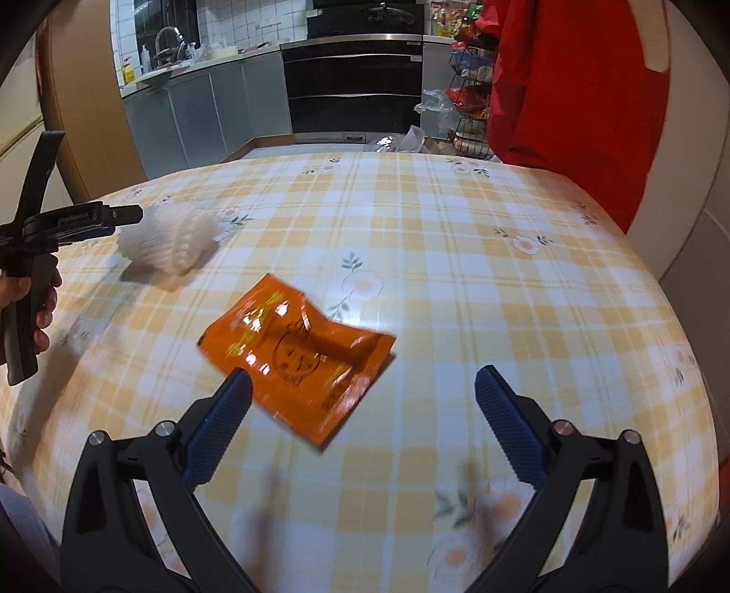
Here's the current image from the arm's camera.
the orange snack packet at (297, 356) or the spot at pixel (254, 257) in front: orange snack packet at (297, 356)
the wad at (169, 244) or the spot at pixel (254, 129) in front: wad at (169, 244)
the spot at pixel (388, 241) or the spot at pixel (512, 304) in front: spot at pixel (512, 304)
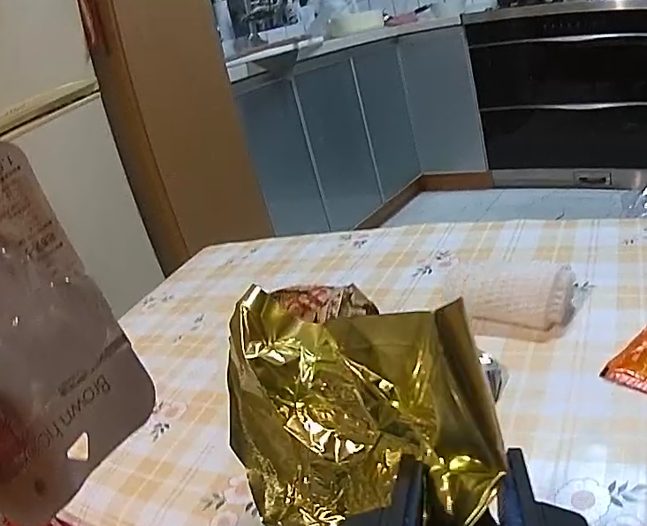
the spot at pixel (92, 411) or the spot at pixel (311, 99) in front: spot at pixel (92, 411)
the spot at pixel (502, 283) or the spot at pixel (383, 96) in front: spot at pixel (502, 283)
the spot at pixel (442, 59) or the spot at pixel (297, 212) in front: spot at pixel (297, 212)
